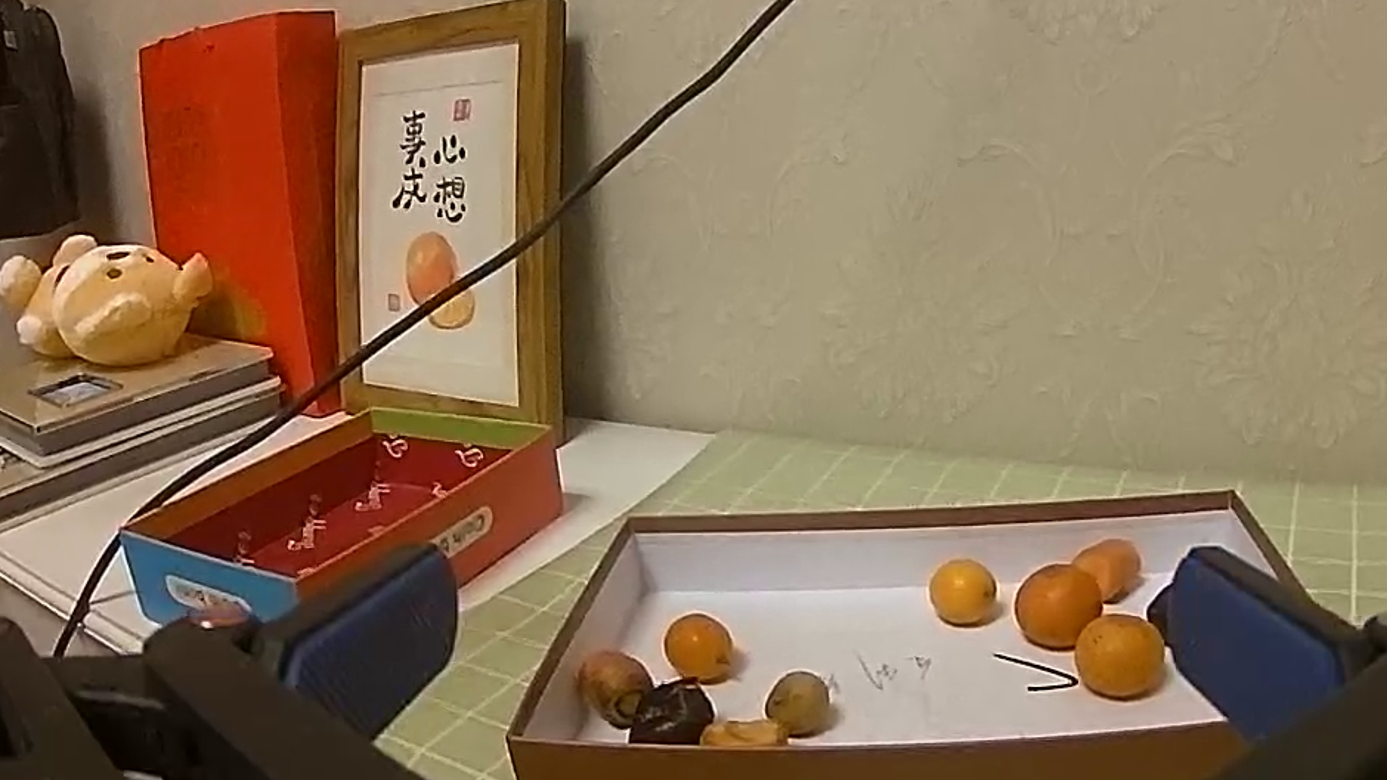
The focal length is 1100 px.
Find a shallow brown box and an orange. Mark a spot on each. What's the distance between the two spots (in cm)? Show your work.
Shallow brown box: at (938, 748), depth ≈ 36.6 cm
Orange: at (1053, 600), depth ≈ 49.6 cm
Gap across the image ≈ 6.9 cm
Depth gap = 49.6 - 36.6 = 13.0 cm
Total distance = √(gap across the image² + depth gap²) = √(6.9² + 13.0²) = 14.7 cm
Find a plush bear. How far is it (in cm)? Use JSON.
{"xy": [102, 300], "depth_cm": 83.4}
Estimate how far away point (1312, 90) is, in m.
0.632
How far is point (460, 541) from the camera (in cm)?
60.1
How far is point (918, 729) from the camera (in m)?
0.449
